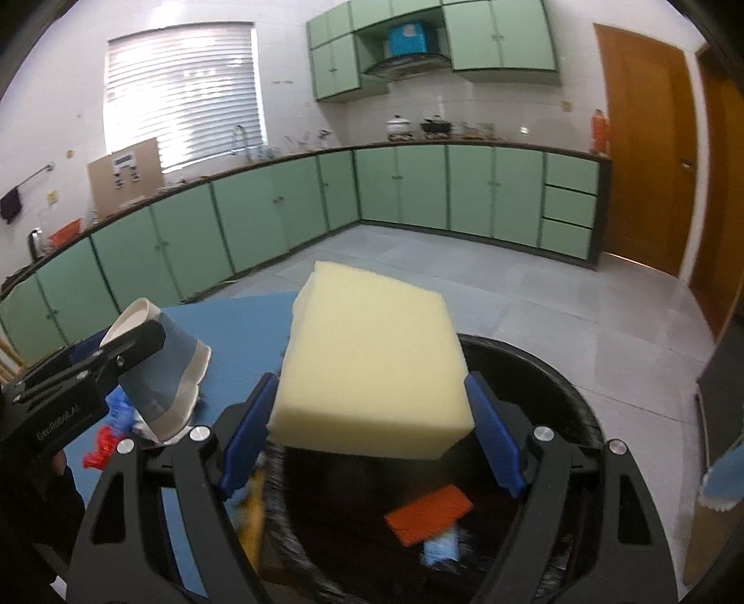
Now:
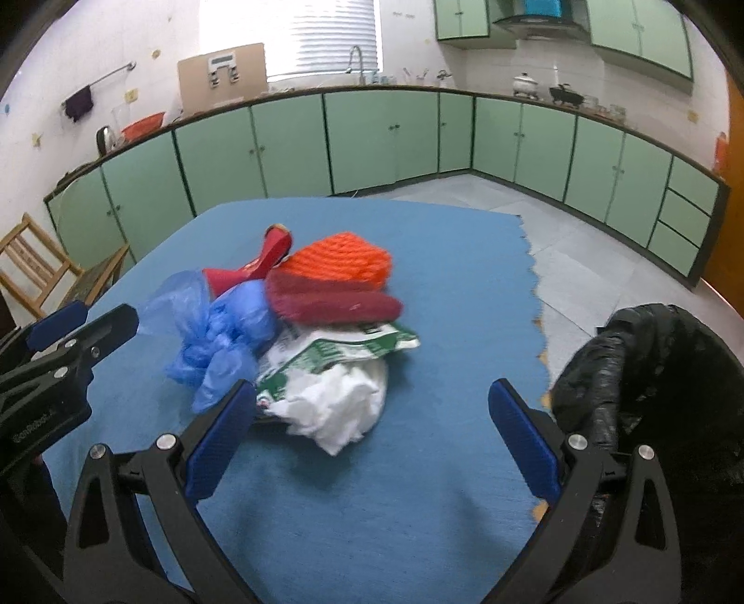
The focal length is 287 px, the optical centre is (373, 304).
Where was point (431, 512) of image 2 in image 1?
hidden
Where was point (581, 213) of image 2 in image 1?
[467, 234]
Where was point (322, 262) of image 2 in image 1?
hidden
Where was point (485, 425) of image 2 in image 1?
hidden
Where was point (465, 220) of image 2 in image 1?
[266, 305]
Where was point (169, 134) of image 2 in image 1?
[87, 239]
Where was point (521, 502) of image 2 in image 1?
hidden
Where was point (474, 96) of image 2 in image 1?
[352, 150]
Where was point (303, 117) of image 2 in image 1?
[196, 207]
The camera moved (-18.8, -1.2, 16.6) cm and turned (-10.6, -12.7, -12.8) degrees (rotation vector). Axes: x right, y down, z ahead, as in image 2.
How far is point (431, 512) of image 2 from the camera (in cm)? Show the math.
Same point in image 1: hidden, so can't triangulate
Depth by eye ≈ 11.6 cm
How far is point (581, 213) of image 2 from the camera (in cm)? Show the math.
Same point in image 1: (467, 234)
Lens distortion: too large to triangulate
Depth by eye ≈ 153.9 cm
